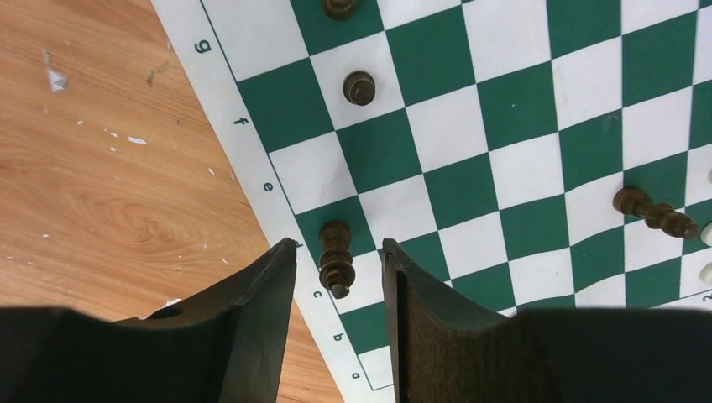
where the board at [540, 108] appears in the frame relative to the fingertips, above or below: above
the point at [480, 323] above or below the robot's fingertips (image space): below
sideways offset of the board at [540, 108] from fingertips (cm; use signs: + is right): 10.3
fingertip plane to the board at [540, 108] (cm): 7.6
